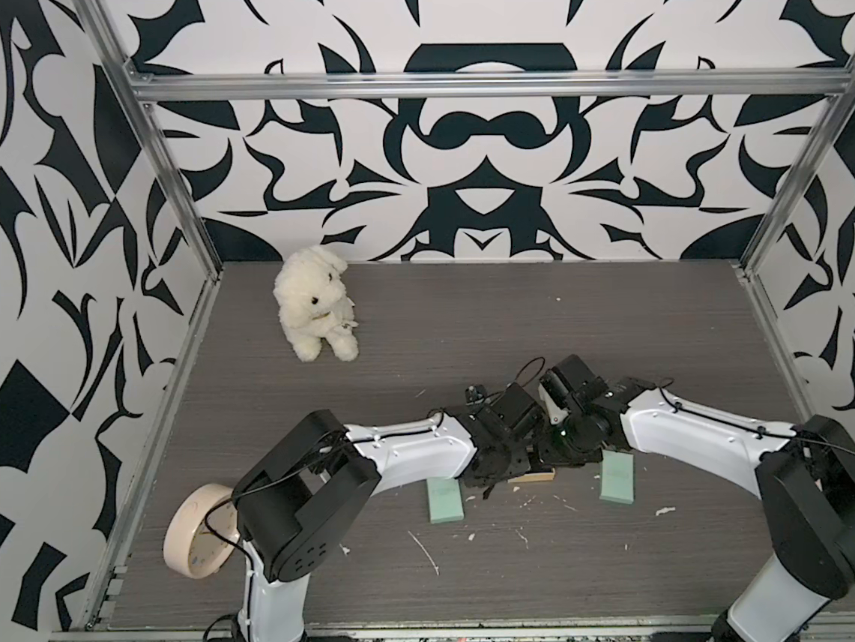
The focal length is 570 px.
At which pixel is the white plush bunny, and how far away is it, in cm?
(314, 307), 94.1 cm
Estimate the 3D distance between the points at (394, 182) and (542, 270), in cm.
38.0
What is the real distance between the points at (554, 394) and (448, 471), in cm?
20.2
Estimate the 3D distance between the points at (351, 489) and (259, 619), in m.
0.226
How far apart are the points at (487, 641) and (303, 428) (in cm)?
47.2
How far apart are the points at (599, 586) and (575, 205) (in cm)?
70.7
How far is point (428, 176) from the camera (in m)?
1.112
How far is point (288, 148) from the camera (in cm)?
105.7
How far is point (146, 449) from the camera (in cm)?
101.4
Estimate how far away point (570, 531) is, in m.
0.882
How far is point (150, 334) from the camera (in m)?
1.020
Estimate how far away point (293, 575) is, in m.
0.491
